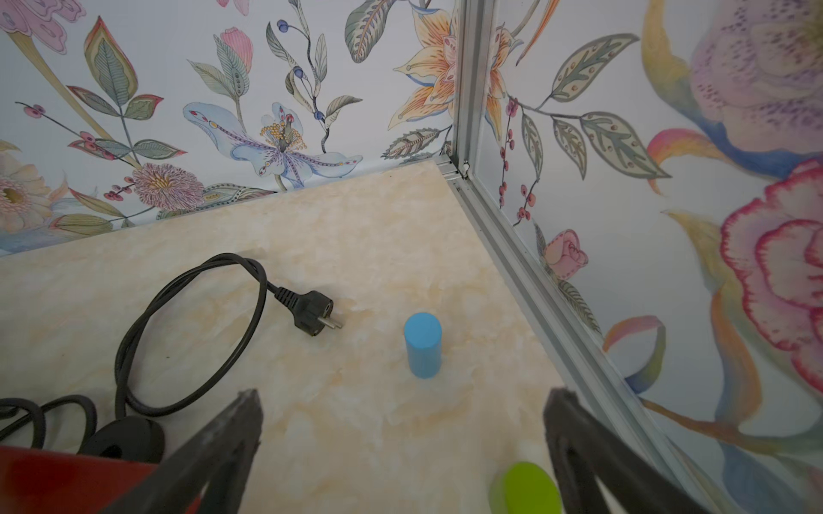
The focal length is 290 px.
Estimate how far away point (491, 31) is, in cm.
37.6
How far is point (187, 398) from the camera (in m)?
0.25
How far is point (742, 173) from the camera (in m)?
0.17
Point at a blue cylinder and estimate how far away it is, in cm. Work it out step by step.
Location: (421, 330)
Opposite edges: (406, 345), (441, 345)
Apparent size = 441 − 406 = 35 px
Real size ≈ 2.7 cm
Depth = focal length × real size / apparent size = 290 × 2.7 / 35 = 22.4 cm
